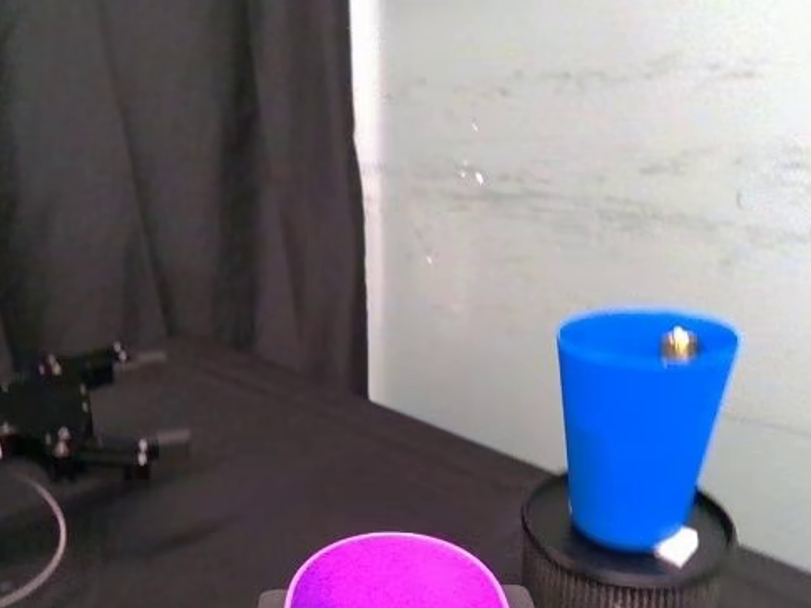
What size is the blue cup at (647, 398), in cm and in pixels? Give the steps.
True size ≈ 9.6 cm
Edges: (647, 311), (647, 550)
Apparent size = 550 - 311 = 239 px
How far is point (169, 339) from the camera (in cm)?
89.3
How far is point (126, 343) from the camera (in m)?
0.87
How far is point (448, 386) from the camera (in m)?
0.98
